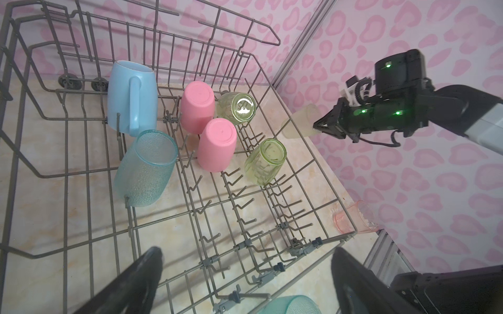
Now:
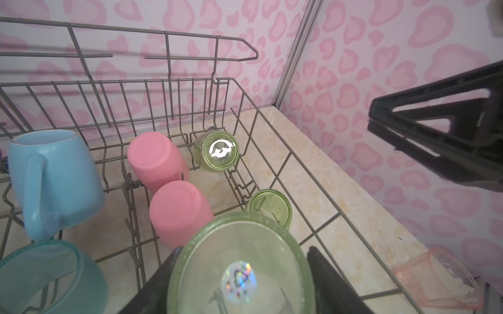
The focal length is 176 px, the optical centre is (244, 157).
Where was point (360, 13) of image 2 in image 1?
[355, 29]
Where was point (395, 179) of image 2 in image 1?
[350, 160]
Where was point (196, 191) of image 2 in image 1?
[234, 127]
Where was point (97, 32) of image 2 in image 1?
out of view
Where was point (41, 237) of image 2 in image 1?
[136, 133]
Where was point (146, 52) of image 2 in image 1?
[188, 13]
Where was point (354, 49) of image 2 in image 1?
[345, 56]
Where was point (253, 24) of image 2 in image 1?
[273, 12]
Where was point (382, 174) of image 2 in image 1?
[342, 156]
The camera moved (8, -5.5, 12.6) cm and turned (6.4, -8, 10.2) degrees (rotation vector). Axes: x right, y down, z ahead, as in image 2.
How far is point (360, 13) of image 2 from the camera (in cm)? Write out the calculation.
Match in image 1: (355, 29)
Lens distortion: small, but non-square pixels can throw off triangulation
Estimated depth ≈ 47.0 cm
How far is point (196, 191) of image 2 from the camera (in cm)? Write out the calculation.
Match in image 1: (234, 127)
Lens distortion: small
With the camera's turn undone = (234, 127) rotated by (-6.4, 8, -10.2) degrees = (255, 147)
Shift in x = 255 - 196 = 59 px
Pixels from centre = 255 - 244 = 11 px
Depth = (focal length × move right - pixels from centre × move ahead) / shift = (176 × 8 - 11 × 12.6) / 59 = (1408 - 138.6) / 59 = 1269.4 / 59 = 21.5 cm
